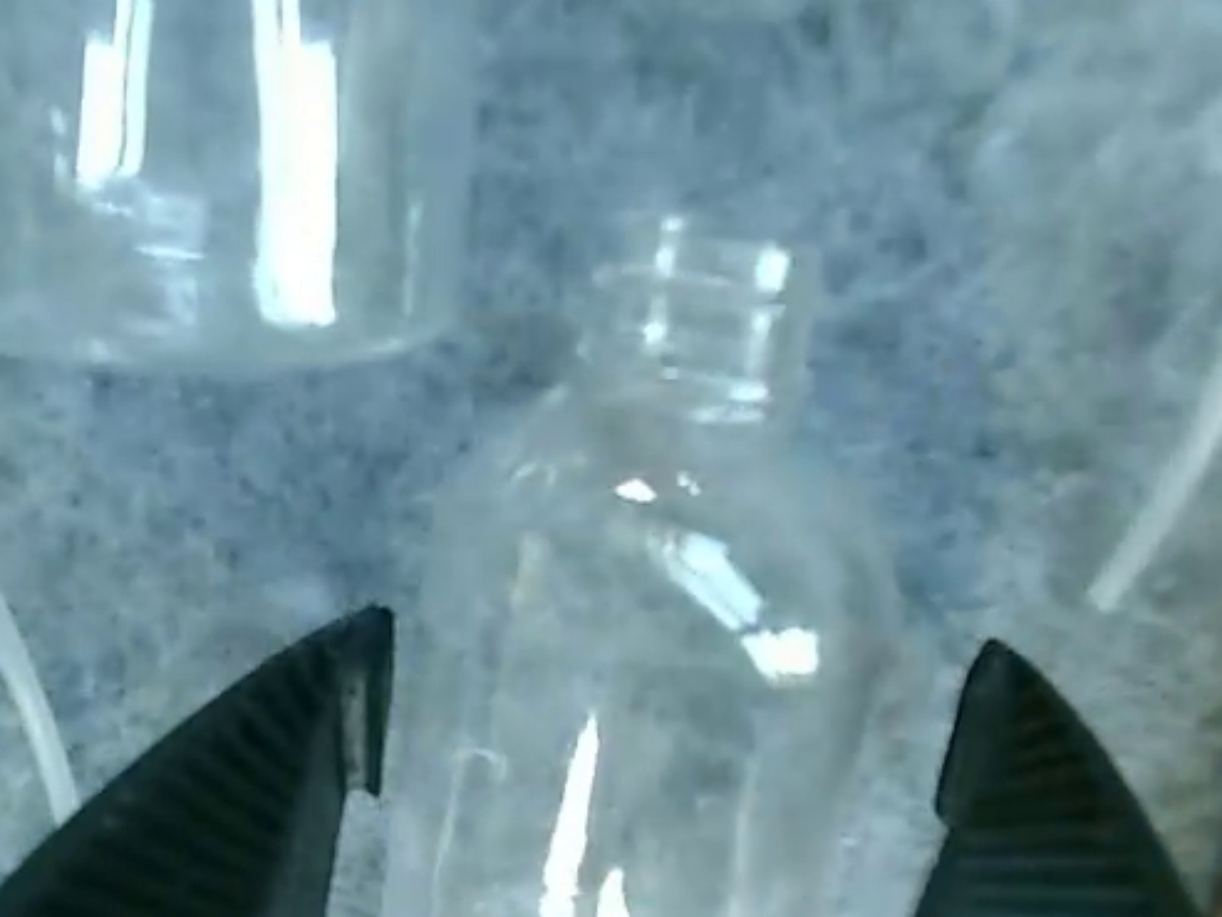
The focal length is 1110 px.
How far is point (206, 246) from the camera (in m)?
0.110
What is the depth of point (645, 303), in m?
0.113
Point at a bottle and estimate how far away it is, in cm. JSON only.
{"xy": [643, 658], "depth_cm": 12.7}
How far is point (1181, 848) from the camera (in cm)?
13.7
